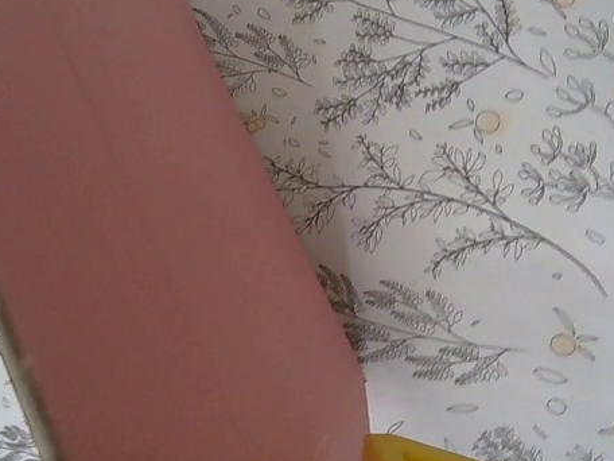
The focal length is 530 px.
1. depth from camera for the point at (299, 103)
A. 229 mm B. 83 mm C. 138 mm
A
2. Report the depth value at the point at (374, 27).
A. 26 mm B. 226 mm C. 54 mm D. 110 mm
B
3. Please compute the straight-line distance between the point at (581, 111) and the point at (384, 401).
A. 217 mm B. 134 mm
B
